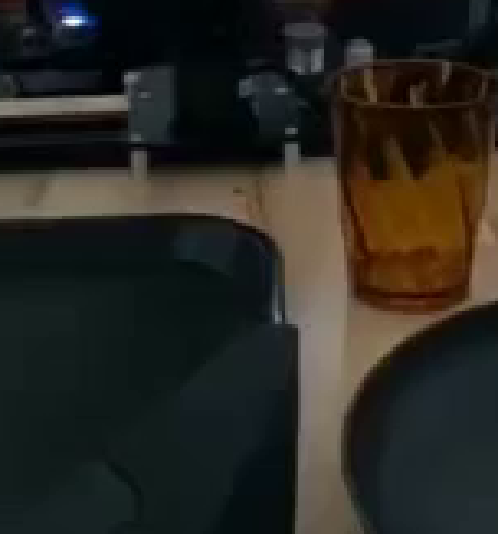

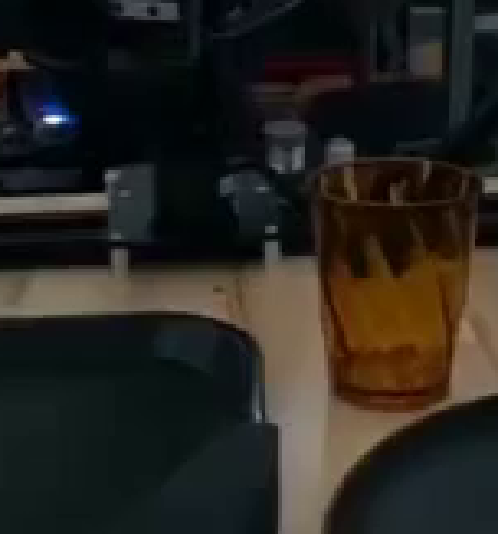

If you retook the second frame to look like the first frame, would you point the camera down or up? Down.
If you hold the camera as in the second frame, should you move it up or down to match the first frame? Down.
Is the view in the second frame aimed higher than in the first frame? Yes.
